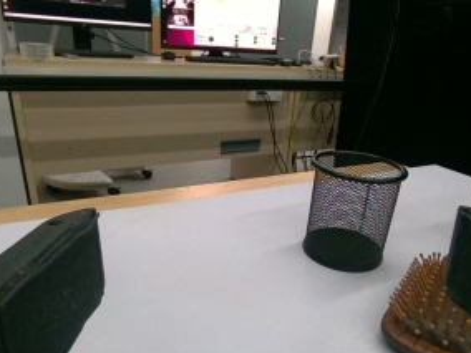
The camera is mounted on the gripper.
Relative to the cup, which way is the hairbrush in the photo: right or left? Right.
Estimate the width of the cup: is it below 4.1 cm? No.
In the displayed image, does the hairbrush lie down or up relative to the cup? Down.
